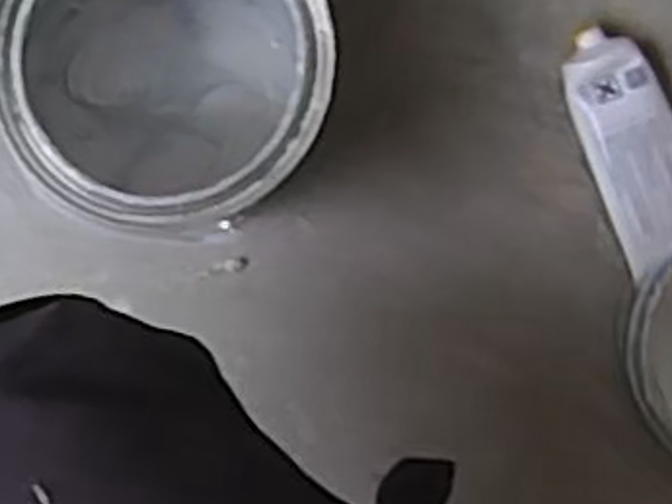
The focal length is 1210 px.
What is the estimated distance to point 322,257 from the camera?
26.68 inches

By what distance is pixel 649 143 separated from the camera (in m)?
0.678

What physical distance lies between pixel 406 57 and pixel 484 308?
145 millimetres

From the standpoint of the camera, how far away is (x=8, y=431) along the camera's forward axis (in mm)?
403

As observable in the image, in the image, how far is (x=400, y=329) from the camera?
68.4 centimetres

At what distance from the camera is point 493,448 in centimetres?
68.6

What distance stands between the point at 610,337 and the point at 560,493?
0.088 metres

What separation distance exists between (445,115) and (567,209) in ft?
0.273

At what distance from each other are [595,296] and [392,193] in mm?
121

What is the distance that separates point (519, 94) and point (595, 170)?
2.26 inches

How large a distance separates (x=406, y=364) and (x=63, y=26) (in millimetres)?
265

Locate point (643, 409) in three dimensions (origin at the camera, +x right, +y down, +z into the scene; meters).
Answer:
(0.159, 0.082, 0.676)

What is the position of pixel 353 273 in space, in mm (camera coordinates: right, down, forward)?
(9, 11, 680)

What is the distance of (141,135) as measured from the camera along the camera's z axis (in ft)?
2.176

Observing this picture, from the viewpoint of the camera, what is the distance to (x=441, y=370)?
2.251 feet

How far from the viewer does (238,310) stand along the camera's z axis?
0.668 m

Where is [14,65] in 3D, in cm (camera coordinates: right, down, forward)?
(-14.2, -8.2, 51.9)

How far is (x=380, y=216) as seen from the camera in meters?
0.683
